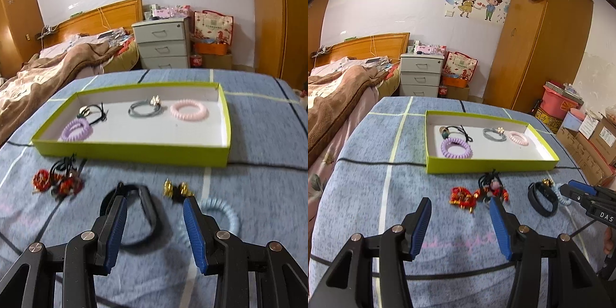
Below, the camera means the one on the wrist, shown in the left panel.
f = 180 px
Q1. Find the distance between the surface at (218, 215) and the camera. (Unit: cm) Digits only.
A1. 15.0

Q2. Give me the depth of the lime-green tray at (126, 150). (Unit: cm) Digits only.
A2. 19.4

Q3. the depth at the surface at (165, 59) (cm)? Digits only.
A3. 126.4

Q4. Estimate how far the surface at (192, 277) lies from the lime-green tray at (126, 150) in the physical scene. (Unit: cm) Digits only.
A4. 14.2

Q5. Does the camera see the surface at (192, 277) at a greater distance than the surface at (59, 33)?
A5. no

Q6. Would you say the surface at (217, 80) sits under 20 centimeters away from the camera?
A6. no

Q7. What is the distance between the surface at (59, 33) and the surface at (217, 80), measured point to point (cm)? Digits only.
A7. 224.8

Q8. How far does the camera sit from the surface at (194, 10) (cm)? Digits only.
A8. 122.5

